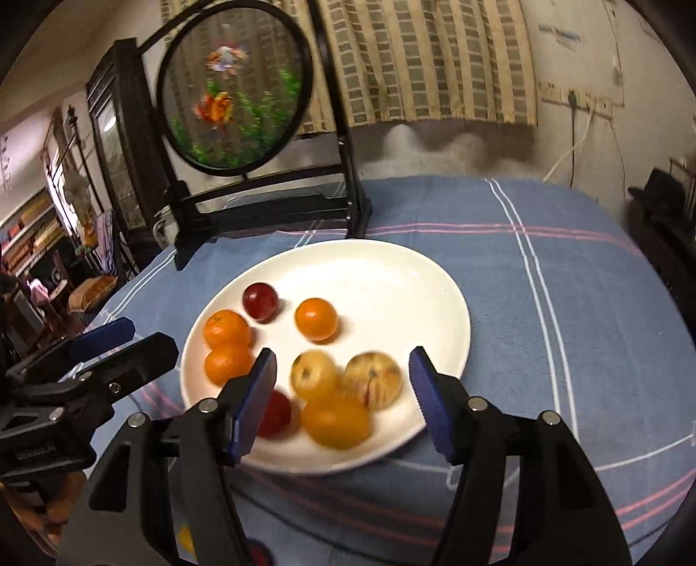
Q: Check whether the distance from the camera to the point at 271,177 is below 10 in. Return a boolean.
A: False
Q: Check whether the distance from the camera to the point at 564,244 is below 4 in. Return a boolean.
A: False
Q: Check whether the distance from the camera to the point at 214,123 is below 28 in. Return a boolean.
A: True
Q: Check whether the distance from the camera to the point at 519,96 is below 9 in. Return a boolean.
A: False
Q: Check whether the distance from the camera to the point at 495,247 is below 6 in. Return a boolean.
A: False
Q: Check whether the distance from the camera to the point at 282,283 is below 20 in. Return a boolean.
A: True
